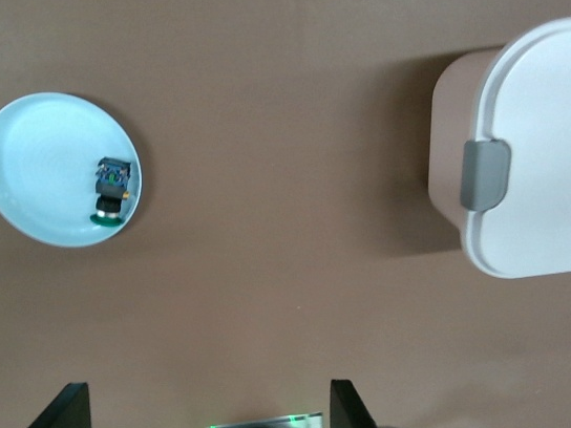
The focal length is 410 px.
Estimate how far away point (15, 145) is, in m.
0.477
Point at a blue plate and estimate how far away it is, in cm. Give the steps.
Location: (37, 177)
Edge pixels: (1, 110), (120, 229)
Apparent size = √((120 - 1)² + (229 - 110)²) = 168 px
Actual size ≈ 18.6 cm
Distance = focal length × actual size / apparent size = 410 × 18.6 / 168 = 45.4 cm
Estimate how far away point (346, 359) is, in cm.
63.2
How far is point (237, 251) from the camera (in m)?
0.549
